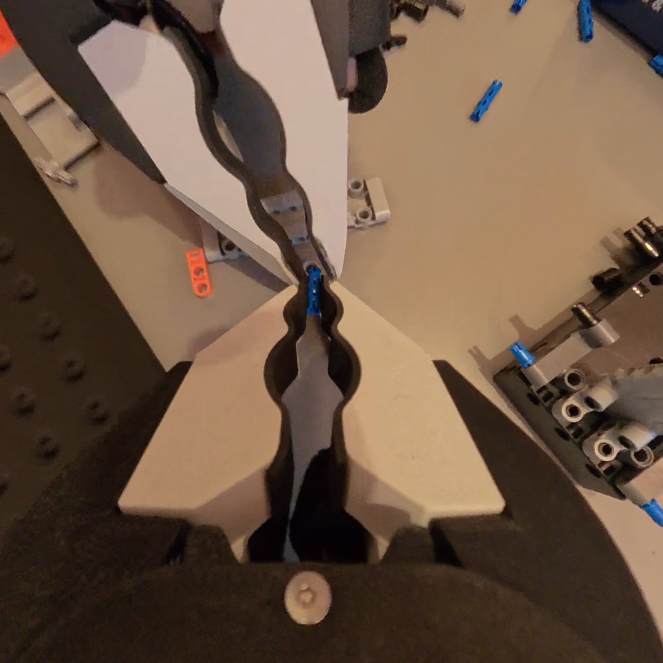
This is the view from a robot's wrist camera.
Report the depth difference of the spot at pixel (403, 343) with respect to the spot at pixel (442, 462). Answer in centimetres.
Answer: about 3.0 cm
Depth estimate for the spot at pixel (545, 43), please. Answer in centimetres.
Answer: about 20.9 cm
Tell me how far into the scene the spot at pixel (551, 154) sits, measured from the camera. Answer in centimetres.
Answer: about 19.9 cm
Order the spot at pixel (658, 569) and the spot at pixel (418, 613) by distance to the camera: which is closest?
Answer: the spot at pixel (418, 613)
